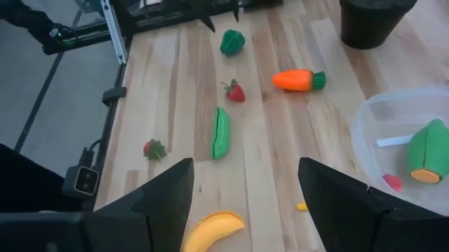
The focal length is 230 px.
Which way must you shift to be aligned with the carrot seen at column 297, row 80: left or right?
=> right
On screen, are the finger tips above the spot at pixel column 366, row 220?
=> yes
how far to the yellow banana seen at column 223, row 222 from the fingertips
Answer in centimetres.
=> 24.0 centimetres
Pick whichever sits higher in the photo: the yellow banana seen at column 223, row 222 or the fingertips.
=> the fingertips
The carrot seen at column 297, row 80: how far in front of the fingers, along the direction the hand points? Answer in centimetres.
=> 31.2 centimetres
